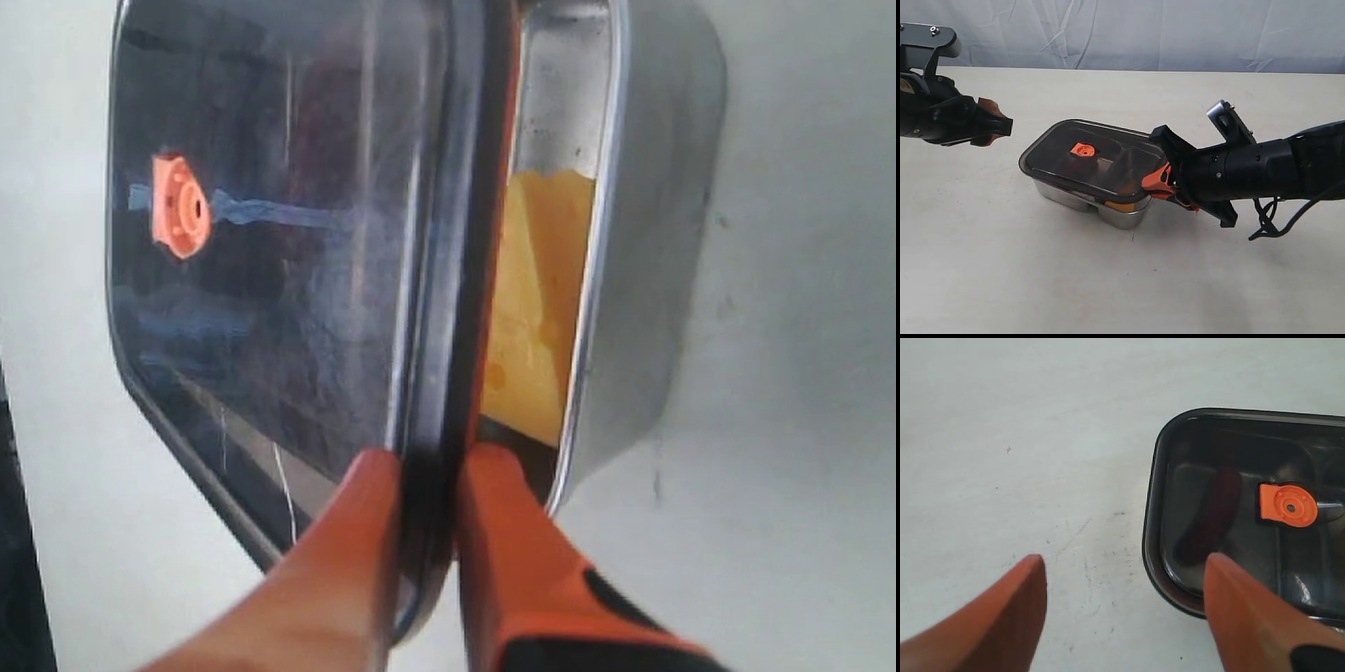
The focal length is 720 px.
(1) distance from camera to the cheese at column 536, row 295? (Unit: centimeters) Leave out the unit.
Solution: 17.3
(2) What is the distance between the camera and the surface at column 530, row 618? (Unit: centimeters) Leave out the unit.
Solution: 7.2
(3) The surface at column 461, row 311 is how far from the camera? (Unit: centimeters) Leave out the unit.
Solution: 11.1
